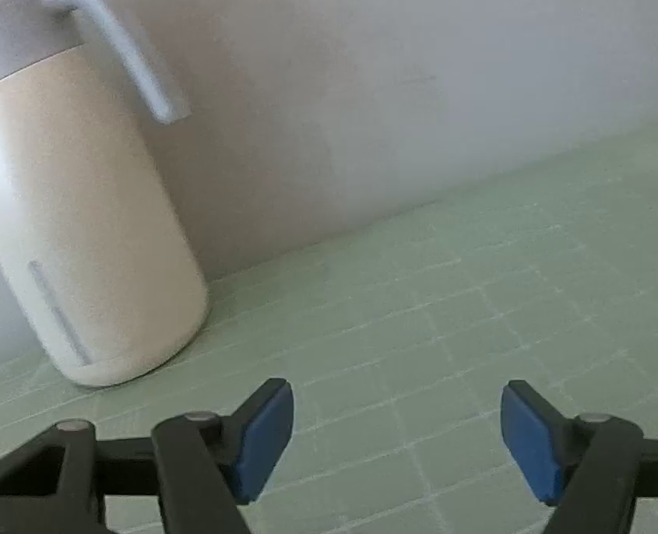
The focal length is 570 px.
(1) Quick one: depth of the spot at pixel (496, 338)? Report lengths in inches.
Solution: That's 11.5 in.
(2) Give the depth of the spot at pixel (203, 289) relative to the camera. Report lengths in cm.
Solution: Looks like 40.6 cm.
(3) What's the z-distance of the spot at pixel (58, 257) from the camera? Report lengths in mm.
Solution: Its depth is about 325 mm.
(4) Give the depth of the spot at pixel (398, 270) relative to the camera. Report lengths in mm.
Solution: That's 383 mm.
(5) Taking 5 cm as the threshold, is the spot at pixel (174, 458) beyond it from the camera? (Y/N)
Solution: Y
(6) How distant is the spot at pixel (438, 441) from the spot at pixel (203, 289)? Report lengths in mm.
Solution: Close to 220 mm.
